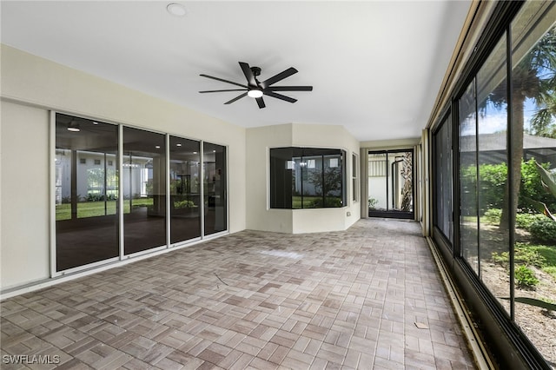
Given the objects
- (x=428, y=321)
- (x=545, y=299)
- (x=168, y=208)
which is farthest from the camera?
(x=168, y=208)

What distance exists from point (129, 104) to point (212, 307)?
348 cm

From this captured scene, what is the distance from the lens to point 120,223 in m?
3.98

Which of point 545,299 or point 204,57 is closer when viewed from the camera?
point 545,299

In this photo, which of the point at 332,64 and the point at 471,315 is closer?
the point at 471,315

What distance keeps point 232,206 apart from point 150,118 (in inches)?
115

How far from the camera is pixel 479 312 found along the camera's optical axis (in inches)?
87.6

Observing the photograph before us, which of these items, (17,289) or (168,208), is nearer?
(17,289)

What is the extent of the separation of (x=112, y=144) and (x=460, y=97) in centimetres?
514

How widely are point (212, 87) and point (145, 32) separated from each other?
1454 millimetres

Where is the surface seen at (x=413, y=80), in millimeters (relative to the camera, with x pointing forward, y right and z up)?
(3697, 2043, 1583)

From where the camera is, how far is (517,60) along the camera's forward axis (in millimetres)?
1585

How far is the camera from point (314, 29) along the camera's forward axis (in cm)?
250

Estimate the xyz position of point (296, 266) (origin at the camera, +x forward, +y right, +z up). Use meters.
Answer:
(3.85, 0.29, -1.28)

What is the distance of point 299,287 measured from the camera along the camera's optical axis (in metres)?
3.05

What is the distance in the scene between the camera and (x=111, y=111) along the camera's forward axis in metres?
3.79

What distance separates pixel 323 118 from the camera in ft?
19.4

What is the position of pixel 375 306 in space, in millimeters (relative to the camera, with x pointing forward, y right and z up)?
(2578, 1031, -1278)

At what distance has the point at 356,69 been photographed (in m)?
3.38

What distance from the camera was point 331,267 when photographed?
379 cm

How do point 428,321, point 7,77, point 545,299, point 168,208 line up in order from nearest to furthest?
point 545,299 < point 428,321 < point 7,77 < point 168,208

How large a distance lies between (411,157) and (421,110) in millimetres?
4062

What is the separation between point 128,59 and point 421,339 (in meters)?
4.37
